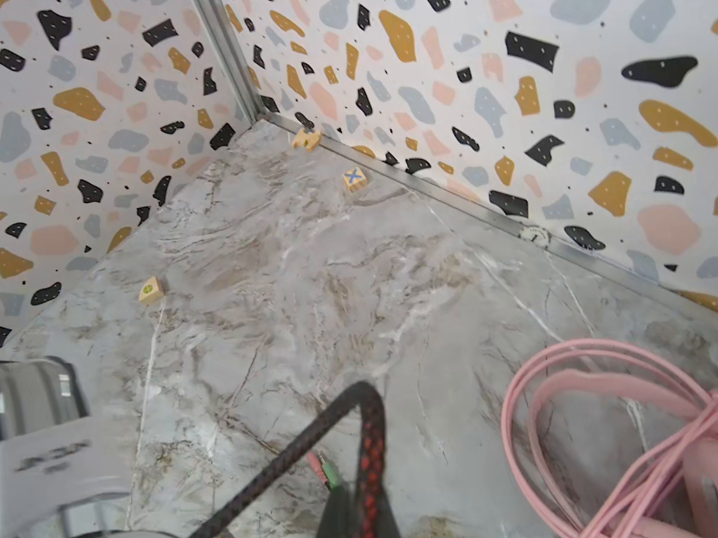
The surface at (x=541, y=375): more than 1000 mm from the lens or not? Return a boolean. false
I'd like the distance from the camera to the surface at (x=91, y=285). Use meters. 0.605
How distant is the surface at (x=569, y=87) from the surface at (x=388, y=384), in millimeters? 335
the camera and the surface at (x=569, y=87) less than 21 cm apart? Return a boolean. false
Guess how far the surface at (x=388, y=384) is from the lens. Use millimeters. 437
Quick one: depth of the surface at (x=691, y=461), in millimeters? 307
